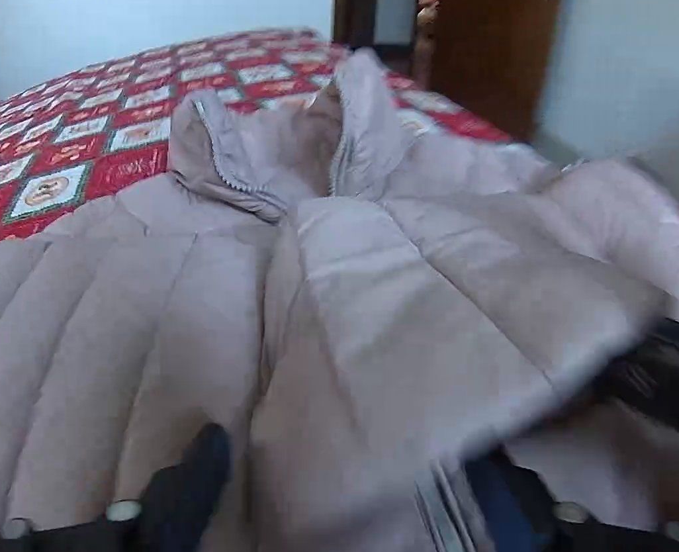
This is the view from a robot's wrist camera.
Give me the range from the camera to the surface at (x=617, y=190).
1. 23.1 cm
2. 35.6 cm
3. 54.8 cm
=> 1
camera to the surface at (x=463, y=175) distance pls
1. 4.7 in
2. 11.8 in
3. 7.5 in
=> 2
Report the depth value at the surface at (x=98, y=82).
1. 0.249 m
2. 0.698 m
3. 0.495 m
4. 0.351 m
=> 2
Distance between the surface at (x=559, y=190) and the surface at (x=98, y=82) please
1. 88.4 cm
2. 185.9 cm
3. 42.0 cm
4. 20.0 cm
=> 1
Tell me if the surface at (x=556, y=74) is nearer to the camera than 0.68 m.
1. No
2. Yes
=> 1
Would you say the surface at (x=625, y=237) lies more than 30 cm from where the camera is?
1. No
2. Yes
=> 1
